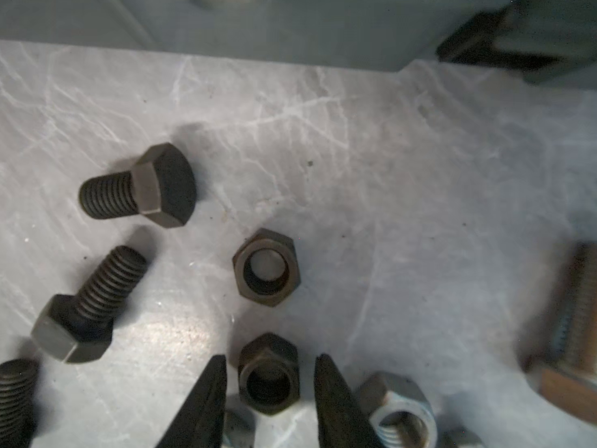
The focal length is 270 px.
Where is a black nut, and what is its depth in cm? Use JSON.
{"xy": [269, 378], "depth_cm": 9.7}
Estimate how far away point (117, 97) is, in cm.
9.5
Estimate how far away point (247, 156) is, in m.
0.10
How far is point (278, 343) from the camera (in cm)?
9.6
